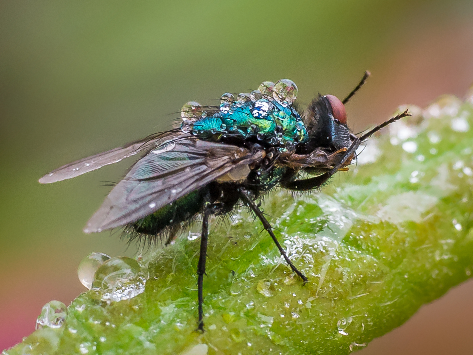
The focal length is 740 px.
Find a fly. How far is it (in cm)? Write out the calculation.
Pixel: (224, 165)
Edge pixels: (84, 227), (405, 111)
Span in pixels = sqrt((405 - 84)^2 + (227 - 111)^2) = 341 px
True span: about 1.2 cm
Distance = focal length * true span / span in pixels = 740 * 1.2 / 341 = 2.6 cm
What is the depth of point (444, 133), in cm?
2.5
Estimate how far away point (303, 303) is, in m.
0.022
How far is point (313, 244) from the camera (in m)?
0.023
